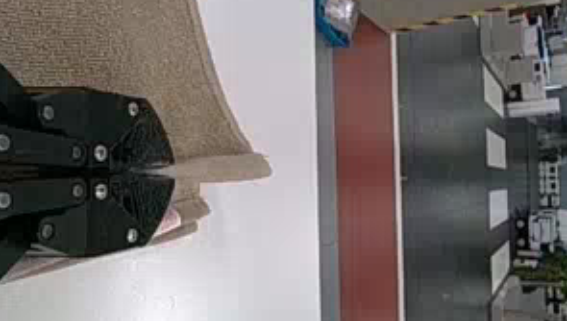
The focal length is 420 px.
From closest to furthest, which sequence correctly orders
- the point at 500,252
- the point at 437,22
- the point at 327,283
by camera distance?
the point at 327,283, the point at 437,22, the point at 500,252

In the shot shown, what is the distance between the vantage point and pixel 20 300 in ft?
0.71

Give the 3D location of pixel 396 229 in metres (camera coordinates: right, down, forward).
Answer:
(0.808, 0.492, 2.906)

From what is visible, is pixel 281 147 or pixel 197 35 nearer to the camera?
pixel 197 35

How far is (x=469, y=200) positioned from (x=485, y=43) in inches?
103.12

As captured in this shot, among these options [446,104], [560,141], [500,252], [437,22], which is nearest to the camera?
[437,22]

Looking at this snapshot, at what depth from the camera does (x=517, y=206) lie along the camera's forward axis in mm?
8349

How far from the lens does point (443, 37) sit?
4.22 meters

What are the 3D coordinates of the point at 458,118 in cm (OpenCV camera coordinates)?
(196.2, -47.4, 454.9)

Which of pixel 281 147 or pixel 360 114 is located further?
pixel 360 114

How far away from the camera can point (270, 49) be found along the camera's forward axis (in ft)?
1.27

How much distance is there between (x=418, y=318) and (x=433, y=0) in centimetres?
231.6

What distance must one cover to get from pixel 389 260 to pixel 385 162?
669mm

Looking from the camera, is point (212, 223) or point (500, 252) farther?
point (500, 252)

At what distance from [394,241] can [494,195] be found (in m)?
4.15

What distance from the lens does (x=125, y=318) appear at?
0.859 ft

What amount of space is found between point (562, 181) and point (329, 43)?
12041 millimetres

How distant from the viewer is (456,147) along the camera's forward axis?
4425 millimetres

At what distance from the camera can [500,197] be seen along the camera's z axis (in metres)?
6.65

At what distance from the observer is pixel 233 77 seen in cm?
34.8

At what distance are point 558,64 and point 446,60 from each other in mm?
8878

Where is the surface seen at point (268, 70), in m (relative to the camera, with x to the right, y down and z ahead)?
(-0.013, -0.082, 0.385)

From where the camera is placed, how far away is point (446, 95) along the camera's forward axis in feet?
13.76
